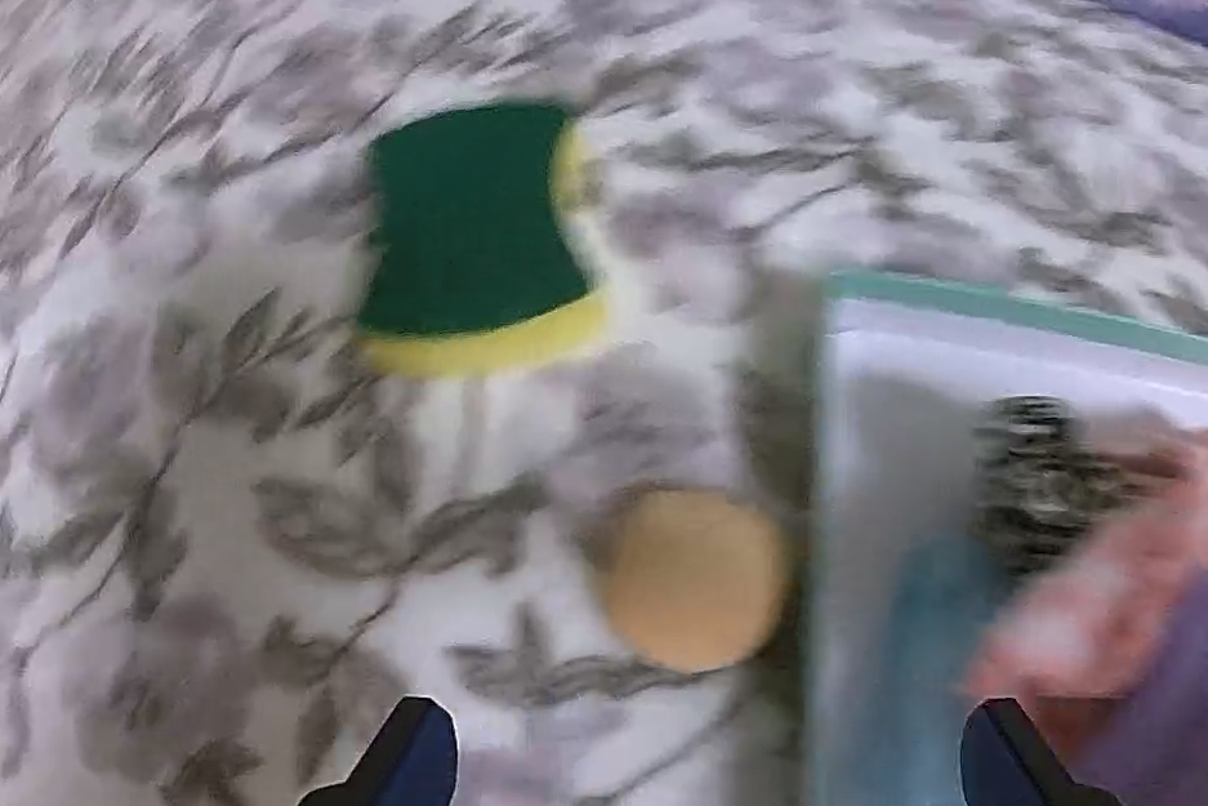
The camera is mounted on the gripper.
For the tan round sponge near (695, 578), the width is 5 centimetres.
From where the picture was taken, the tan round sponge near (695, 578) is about 21 centimetres away.
